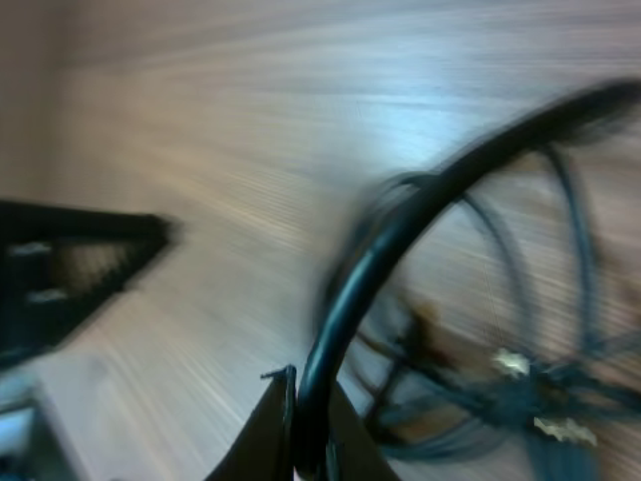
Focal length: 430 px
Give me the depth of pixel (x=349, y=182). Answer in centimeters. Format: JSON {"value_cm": 25.8}
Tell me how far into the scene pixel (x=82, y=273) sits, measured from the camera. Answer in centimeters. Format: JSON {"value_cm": 18.7}
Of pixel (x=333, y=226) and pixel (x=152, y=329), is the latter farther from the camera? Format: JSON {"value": true}
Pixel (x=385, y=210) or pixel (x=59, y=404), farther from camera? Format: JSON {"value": "pixel (x=59, y=404)"}
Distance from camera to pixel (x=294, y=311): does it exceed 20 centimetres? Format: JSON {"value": true}
